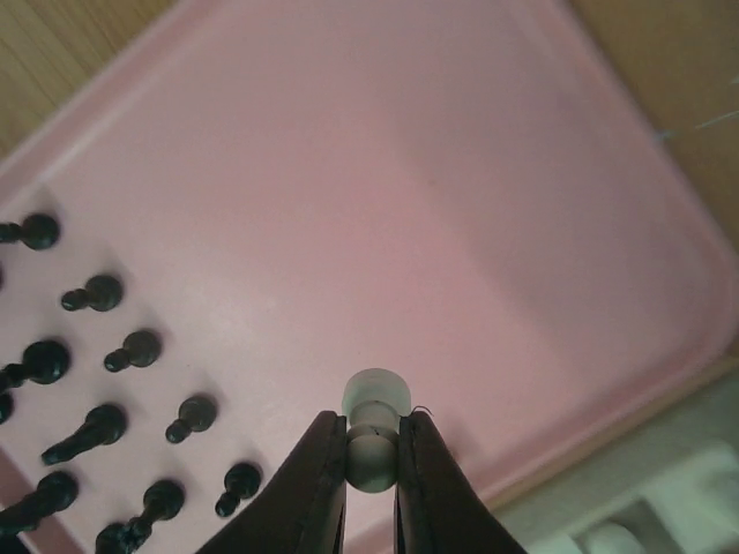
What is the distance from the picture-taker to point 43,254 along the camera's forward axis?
19.5cm

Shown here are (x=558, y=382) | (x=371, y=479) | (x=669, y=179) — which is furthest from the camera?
(x=558, y=382)

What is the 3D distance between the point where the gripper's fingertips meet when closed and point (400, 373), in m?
0.091

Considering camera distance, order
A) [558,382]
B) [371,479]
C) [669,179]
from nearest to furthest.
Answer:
[371,479]
[669,179]
[558,382]

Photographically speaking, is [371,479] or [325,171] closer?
[371,479]

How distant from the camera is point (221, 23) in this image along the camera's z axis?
173mm

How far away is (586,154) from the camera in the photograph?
16.7 centimetres

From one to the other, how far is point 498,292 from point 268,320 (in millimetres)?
94

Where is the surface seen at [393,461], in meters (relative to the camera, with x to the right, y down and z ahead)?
(0.004, 0.035, 0.086)

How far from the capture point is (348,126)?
0.175 metres

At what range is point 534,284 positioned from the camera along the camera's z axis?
0.576ft

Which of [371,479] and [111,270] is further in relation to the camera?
[111,270]

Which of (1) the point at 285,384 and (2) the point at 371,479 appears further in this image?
(1) the point at 285,384

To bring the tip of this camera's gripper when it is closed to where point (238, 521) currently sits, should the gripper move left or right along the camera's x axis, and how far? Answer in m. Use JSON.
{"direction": "left", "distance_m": 0.018}

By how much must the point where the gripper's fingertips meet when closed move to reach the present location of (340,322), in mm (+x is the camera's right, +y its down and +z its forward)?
(-13, -15, 90)

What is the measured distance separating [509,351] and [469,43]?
119mm

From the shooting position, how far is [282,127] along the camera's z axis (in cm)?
17.8

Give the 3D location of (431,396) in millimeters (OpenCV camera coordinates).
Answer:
(25, 49, 186)

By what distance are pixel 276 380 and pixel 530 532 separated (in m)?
0.114

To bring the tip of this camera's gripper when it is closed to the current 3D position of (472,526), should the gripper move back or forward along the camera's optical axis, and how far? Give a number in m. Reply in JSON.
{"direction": "back", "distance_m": 0.041}

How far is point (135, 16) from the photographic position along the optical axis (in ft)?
0.592

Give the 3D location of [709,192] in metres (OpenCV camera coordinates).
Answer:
(0.127, -0.032, 0.168)

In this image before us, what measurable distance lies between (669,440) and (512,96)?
135 millimetres

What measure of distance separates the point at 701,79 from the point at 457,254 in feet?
0.355

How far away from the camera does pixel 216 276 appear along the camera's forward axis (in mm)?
189

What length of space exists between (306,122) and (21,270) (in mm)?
142

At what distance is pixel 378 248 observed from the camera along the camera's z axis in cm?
18.0
